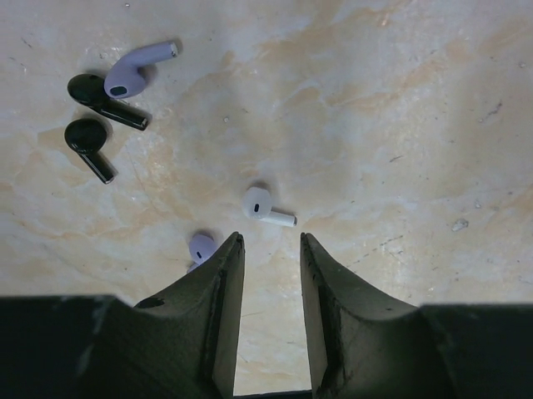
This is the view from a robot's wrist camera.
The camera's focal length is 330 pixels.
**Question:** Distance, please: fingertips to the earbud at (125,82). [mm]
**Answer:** about 90 mm

